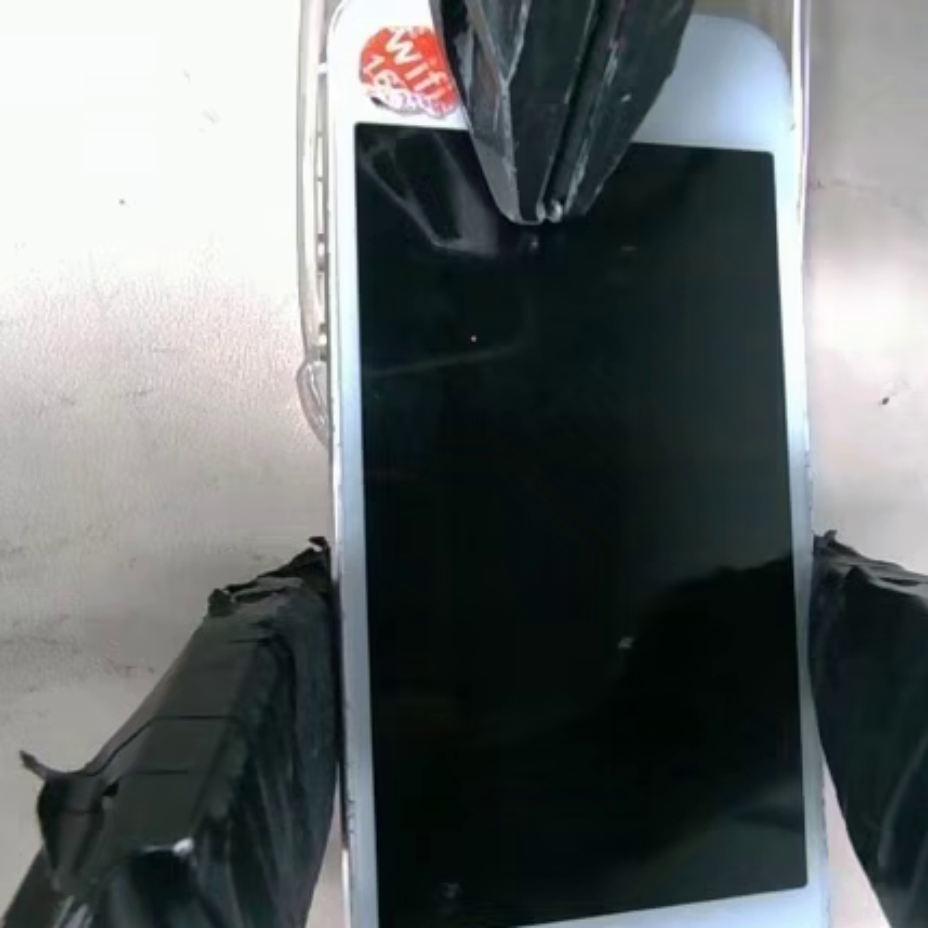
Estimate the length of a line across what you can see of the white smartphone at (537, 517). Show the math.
Actual size ~ 5.5 cm
Edges: (337, 525), (808, 507)
Apparent size = sqrt((808 - 337)**2 + (525 - 507)**2) = 471 px
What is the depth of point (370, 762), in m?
0.088
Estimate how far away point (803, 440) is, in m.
0.102
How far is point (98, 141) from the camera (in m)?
0.093
